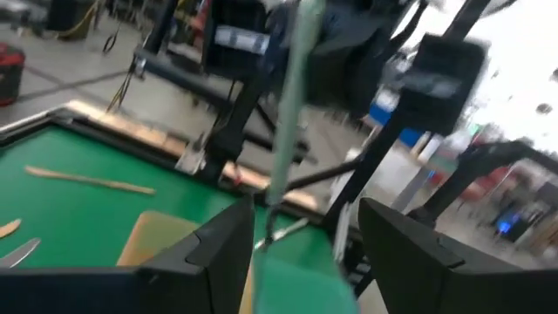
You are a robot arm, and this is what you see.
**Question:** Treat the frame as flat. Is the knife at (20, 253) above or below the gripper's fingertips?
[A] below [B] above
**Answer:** A

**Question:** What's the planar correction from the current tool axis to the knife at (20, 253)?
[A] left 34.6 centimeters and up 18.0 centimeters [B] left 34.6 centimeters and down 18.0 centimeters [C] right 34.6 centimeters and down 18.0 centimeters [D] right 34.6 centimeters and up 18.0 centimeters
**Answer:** B

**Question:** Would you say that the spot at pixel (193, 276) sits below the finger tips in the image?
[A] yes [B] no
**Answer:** A

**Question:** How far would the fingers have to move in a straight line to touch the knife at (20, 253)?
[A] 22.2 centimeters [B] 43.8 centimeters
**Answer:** B

